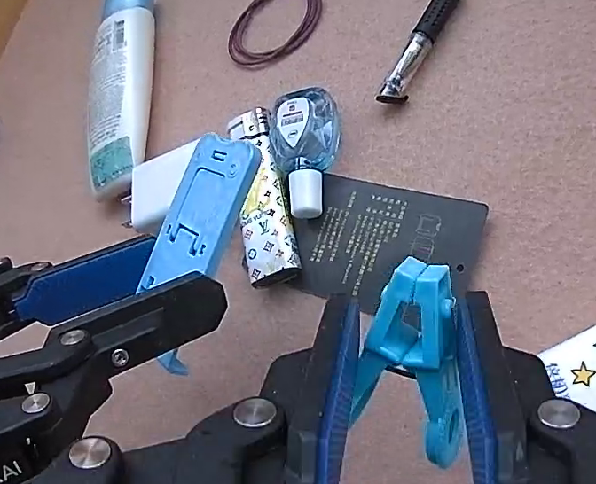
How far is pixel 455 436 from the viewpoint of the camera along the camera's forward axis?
122 millimetres

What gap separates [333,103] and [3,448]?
0.184m

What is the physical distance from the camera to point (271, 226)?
225 mm

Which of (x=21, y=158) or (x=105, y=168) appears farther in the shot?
(x=21, y=158)

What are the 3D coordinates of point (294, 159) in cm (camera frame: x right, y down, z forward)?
(-0.2, -3.4, 22.6)

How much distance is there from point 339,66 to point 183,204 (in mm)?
108

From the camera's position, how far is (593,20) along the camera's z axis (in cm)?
18.7

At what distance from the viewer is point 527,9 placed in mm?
204

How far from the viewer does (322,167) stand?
22.6cm

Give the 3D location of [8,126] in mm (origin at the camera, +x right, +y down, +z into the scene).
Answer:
(-241, -84, 397)

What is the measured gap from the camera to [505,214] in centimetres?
18.9

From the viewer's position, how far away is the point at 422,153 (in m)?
0.212

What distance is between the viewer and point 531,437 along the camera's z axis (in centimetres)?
7.6

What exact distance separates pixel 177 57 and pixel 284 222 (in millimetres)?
145

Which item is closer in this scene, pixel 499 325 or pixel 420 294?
pixel 420 294

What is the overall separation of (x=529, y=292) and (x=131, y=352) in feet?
0.427

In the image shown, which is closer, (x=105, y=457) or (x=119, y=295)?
(x=105, y=457)
